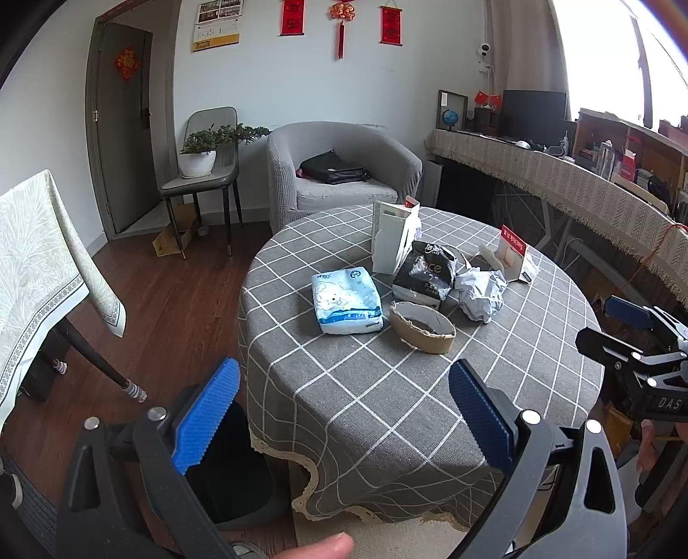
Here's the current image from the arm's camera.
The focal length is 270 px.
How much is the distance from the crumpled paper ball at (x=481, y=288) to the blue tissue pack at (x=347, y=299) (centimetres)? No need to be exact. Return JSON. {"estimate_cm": 13}
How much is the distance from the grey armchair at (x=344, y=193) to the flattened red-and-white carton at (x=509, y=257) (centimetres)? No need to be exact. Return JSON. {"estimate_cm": 91}
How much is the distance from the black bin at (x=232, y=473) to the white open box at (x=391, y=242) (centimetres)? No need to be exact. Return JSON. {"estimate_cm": 63}
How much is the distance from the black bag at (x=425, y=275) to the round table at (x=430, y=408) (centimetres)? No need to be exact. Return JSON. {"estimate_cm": 13}
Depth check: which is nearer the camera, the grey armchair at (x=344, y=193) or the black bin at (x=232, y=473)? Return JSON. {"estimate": "black bin"}
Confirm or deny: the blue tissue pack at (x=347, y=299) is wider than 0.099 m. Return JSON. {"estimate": false}
